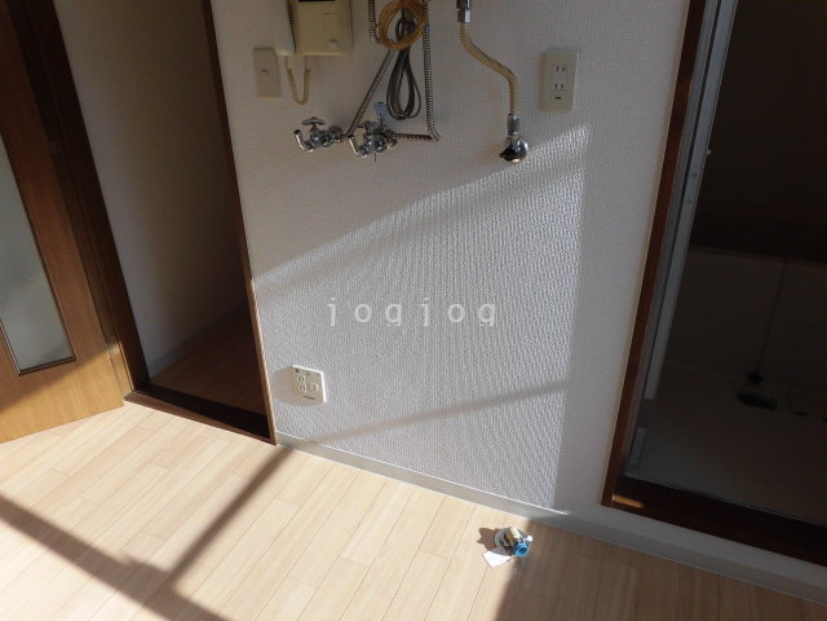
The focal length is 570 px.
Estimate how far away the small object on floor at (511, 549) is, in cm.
161.9
